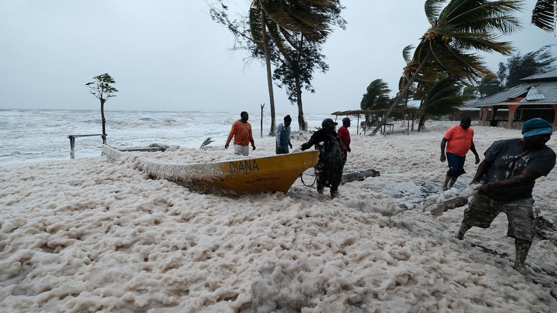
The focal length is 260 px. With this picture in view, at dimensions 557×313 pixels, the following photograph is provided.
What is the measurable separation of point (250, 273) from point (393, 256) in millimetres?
1325

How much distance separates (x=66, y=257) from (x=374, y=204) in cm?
324

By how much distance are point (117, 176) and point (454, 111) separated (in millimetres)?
17022

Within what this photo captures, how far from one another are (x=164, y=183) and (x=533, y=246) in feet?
15.5

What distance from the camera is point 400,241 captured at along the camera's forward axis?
103 inches

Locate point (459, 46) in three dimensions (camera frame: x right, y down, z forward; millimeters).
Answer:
(7913, -4797, 11391)

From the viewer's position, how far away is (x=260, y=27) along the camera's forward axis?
1371 centimetres

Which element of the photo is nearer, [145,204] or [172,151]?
[145,204]

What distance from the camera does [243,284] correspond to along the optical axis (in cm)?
182

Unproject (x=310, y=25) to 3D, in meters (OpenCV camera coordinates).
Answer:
(1.40, -5.63, 11.23)

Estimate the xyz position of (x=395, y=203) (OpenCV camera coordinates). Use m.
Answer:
(1.55, 0.62, 3.45)

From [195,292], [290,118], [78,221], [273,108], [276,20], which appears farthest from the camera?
[273,108]

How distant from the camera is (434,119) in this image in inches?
1200

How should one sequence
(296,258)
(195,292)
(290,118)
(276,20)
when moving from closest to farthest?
(195,292) → (296,258) → (290,118) → (276,20)

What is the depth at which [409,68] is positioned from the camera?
15.2 m

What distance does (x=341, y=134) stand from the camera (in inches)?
205

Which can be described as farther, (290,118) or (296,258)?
(290,118)

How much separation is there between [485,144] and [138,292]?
449 inches

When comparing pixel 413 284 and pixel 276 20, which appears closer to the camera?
pixel 413 284

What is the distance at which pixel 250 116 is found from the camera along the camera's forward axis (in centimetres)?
5247

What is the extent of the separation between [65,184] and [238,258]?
311cm

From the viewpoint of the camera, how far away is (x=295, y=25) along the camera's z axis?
11.3 meters

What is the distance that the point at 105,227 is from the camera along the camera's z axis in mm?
2510
